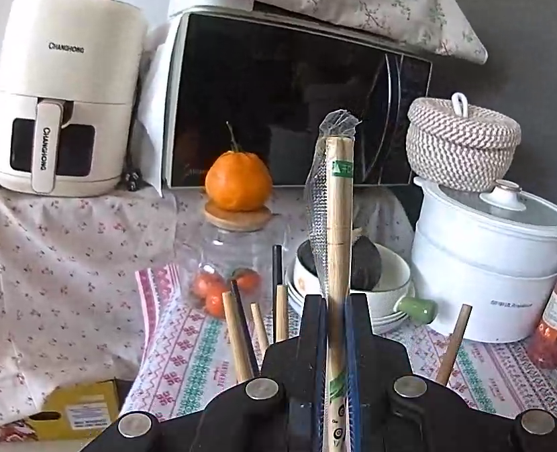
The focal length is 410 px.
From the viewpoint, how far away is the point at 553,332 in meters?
0.431

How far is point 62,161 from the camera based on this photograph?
1.746 feet

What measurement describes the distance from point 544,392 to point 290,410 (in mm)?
483

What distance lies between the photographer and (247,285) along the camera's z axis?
560 millimetres

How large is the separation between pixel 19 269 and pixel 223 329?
0.339 metres

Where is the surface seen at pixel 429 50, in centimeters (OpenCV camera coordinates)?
(25.9, -30.8, 64.0)

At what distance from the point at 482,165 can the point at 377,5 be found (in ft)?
1.000

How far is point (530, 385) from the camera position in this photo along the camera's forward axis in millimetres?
414

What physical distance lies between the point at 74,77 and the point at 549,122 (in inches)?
32.09

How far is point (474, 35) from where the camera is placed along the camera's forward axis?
24.85 inches

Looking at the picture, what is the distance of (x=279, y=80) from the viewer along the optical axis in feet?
1.902

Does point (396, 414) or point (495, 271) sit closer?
point (396, 414)

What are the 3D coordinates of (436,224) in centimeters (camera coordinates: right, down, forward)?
(20.2, 0.0, 50.2)

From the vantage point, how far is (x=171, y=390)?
14.81 inches

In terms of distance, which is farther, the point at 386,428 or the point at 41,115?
the point at 41,115

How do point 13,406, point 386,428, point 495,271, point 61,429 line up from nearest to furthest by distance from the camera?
point 386,428 → point 495,271 → point 13,406 → point 61,429

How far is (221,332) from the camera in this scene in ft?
1.579

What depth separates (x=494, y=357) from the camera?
469 mm

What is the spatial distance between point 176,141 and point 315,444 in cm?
52.0

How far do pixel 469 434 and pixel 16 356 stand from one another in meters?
0.664

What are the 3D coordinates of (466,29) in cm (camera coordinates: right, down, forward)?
(33.1, -35.6, 62.5)

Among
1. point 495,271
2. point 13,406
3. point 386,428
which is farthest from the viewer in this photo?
point 13,406

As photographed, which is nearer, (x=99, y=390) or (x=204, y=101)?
(x=204, y=101)
